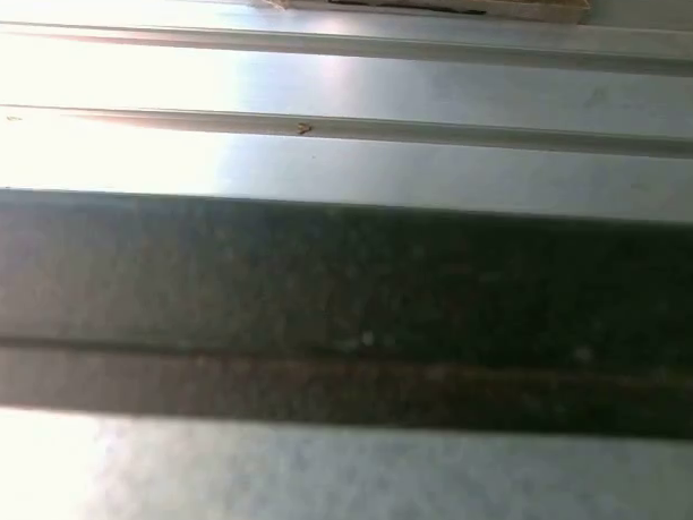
**Question:** How far apart are the spot at (411, 172) and the spot at (357, 158) in real space, point to point?
A) 4.2cm
B) 6.9cm
C) 2.6cm
D) 11.2cm
**Answer:** C

**Question:** Length of the straight line joining the spot at (143, 110) and the spot at (199, 48)?
A) 7.1cm
B) 23.1cm
C) 3.9cm
D) 12.8cm
**Answer:** C

**Question:** how far the spot at (75, 17) from the spot at (311, 62)
A) 34.5cm
B) 16.5cm
C) 23.8cm
D) 11.4cm
**Answer:** D

**Question:** Compute the depth of the spot at (75, 17) in camera coordinates.
A) 20.7cm
B) 44.7cm
C) 9.6cm
D) 96.6cm
**Answer:** A

**Question:** camera to the spot at (100, 164) distance pls
A) 2.6cm
B) 10.2cm
C) 20.1cm
D) 5.2cm
**Answer:** C

**Question:** How far back from the lens is the spot at (311, 62)?
A) 13.6cm
B) 20.9cm
**Answer:** B

